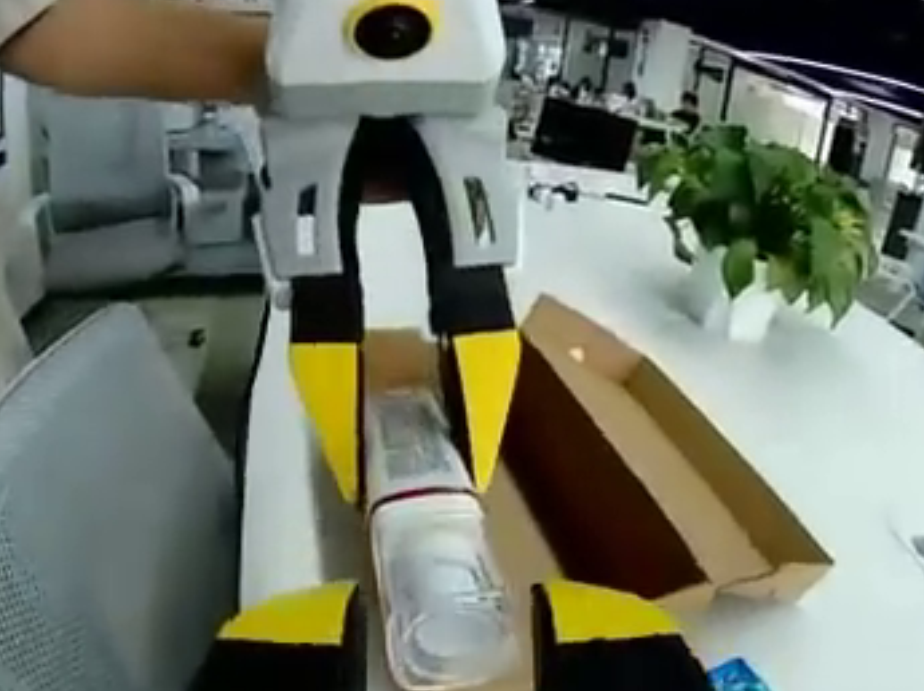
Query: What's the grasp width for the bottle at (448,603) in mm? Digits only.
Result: 26
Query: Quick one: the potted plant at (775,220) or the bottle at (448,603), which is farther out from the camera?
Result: potted plant
